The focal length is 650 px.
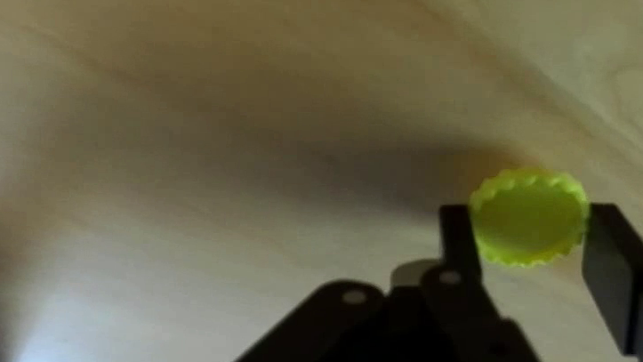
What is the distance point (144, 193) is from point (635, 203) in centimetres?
13.4

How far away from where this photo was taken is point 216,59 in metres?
0.15

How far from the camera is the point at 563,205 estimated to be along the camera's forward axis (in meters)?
0.15

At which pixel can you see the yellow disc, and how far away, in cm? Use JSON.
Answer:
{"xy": [528, 218], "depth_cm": 15.4}

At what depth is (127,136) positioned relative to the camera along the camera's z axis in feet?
0.56

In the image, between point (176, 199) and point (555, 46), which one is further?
point (176, 199)

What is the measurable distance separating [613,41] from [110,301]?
0.557 ft

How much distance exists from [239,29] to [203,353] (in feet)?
0.44

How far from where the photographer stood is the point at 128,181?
181 millimetres

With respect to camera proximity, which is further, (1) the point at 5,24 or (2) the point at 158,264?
(2) the point at 158,264

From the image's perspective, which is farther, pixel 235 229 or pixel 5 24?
pixel 235 229

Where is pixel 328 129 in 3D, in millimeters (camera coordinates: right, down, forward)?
(2, -13, 163)

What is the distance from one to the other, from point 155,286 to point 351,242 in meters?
0.07

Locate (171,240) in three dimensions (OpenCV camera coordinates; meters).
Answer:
(-0.043, 0.017, 0.197)

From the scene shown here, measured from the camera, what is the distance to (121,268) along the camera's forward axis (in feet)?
0.68

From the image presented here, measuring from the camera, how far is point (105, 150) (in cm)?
17.5

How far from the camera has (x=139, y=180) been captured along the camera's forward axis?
181 millimetres

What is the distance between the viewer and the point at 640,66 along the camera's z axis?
141mm
